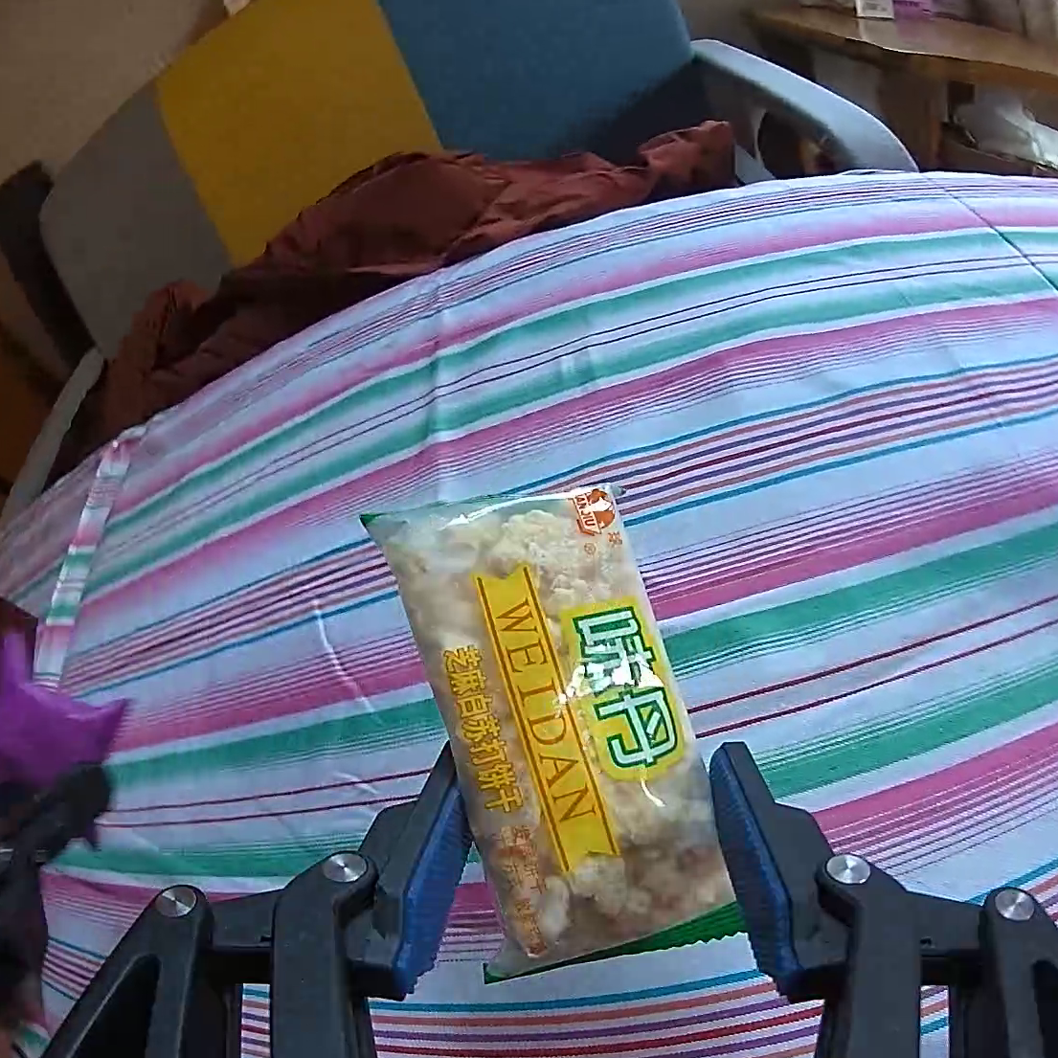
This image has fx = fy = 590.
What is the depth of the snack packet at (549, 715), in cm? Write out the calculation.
Real size: about 4.5 cm
Endpoints: (452, 742), (674, 681)
Size in the image = sqrt((674 - 452)^2 + (742 - 681)^2) = 230 px
Depth = focal length * real size / size in the image = 590 * 4.5 / 230 = 11.5 cm
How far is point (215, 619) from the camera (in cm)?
24.4
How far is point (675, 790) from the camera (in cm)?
11.2
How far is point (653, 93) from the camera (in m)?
0.580
